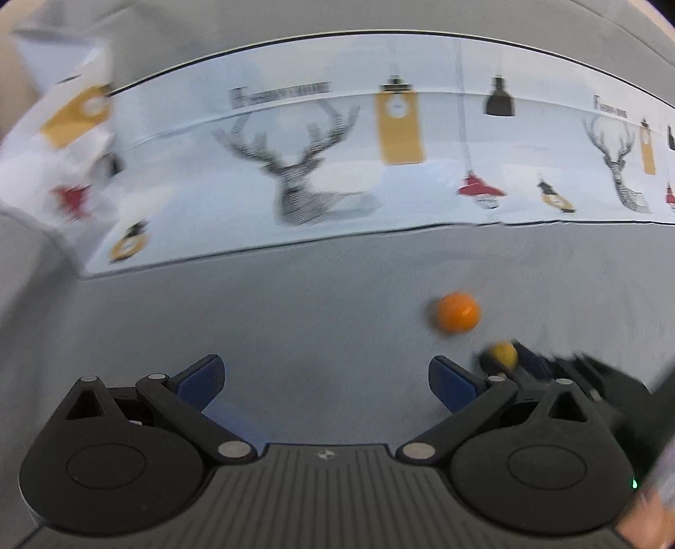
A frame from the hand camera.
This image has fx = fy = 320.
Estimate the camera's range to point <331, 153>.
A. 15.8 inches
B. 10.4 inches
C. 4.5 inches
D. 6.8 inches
A
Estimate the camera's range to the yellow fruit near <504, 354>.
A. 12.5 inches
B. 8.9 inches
B
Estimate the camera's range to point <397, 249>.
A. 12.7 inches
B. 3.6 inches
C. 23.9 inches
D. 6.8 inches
A
